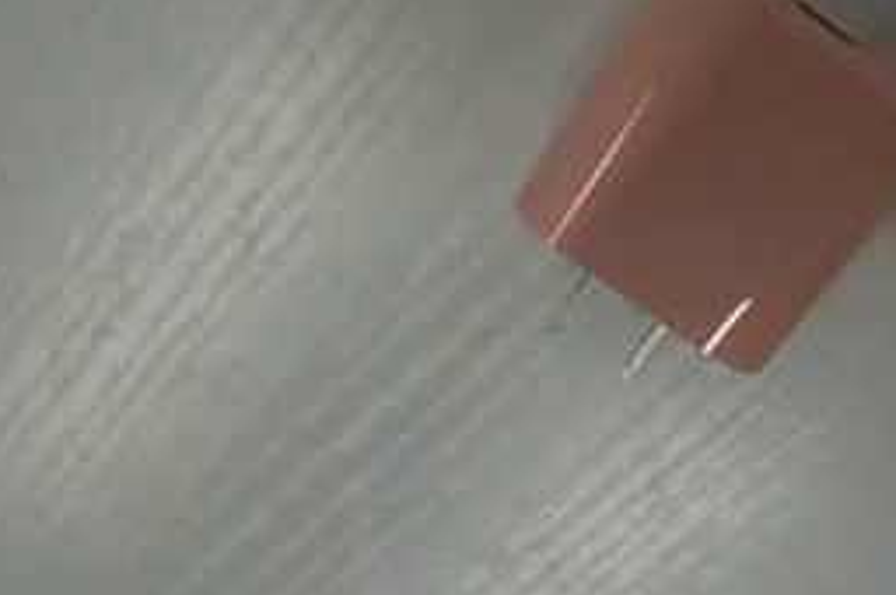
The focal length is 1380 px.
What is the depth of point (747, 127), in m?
0.172
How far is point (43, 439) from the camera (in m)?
0.241
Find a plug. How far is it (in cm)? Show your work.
Pixel: (736, 148)
Endpoints: (627, 298), (829, 21)
Size in pixels = √((829 - 627)² + (298 - 21)²) = 343 px
Real size ≈ 4.3 cm
Distance from the camera = focal length × real size / size in pixels = 1380 × 4.3 / 343 = 17.3 cm
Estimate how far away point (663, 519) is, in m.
0.230
